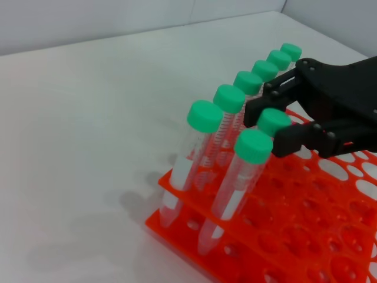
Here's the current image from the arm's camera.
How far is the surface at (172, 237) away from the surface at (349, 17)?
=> About 78.3 cm.
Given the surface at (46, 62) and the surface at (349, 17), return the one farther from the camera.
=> The more distant is the surface at (349, 17).
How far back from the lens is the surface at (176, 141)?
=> It's roughly 37.3 cm from the lens.
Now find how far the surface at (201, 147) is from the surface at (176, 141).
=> About 14.6 cm apart.
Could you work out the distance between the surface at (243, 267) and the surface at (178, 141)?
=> Around 15.1 cm.
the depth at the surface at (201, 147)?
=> Around 22.8 cm.
